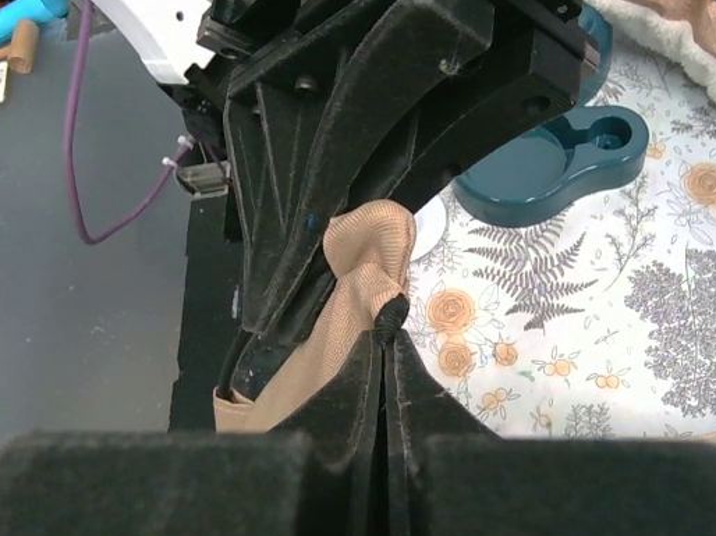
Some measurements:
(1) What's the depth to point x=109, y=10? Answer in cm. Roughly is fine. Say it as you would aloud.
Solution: Forty centimetres.
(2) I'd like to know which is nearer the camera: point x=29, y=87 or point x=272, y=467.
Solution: Point x=272, y=467.
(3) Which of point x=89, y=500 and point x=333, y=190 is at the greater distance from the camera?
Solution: Point x=333, y=190.
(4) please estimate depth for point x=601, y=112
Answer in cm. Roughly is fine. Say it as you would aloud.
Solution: Forty-four centimetres.
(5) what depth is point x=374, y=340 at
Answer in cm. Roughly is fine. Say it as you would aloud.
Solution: Thirteen centimetres.
